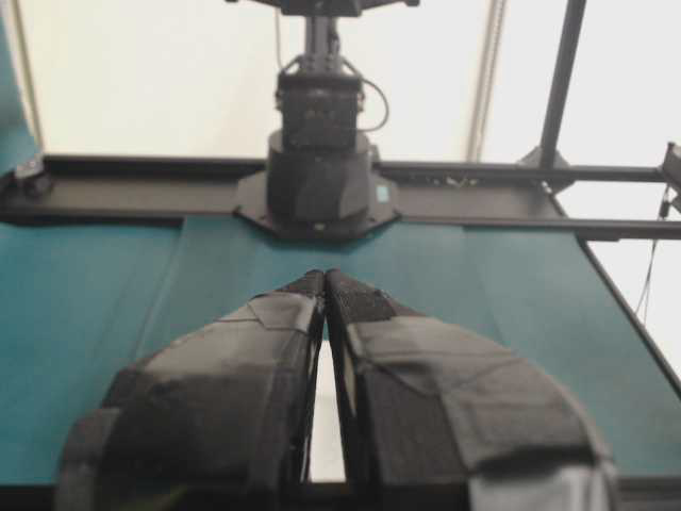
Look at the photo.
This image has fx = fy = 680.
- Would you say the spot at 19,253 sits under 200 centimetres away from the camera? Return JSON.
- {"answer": true}
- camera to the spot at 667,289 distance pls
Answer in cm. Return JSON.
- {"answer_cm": 97.2}
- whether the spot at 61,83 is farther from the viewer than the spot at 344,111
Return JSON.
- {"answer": true}
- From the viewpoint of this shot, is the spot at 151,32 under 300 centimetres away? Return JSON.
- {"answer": true}
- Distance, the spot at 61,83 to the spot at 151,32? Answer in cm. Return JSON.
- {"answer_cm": 24.2}
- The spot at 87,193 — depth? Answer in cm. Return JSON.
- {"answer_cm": 89.1}
